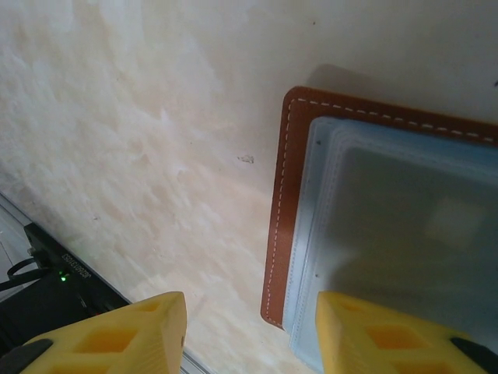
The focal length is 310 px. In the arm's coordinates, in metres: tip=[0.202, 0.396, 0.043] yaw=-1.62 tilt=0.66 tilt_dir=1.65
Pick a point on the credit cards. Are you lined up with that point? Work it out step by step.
Credit cards: at (405, 234)
Going straight down, the gripper lands at: (289, 264)
Gap right in the image ~ 0.032 m
Gap up in the image ~ 0.033 m
Image right, in the arm's axes = (cos(yaw), sin(yaw)) = (cos(-1.62), sin(-1.62)) = (-0.049, -0.999)
Image up, in the arm's axes = (-sin(yaw), cos(yaw)) = (0.999, -0.049)
Move = gap right * image right + gap up * image up = 0.032 * (-0.049, -0.999) + 0.033 * (0.999, -0.049) = (0.031, -0.034) m
Goal = tip + move = (0.202, 0.396) + (0.031, -0.034) = (0.233, 0.362) m
Distance to move = sqrt(0.031**2 + (-0.034)**2) = 0.046 m
Lined up (within 0.02 m)? 0.046 >= 0.02, so no
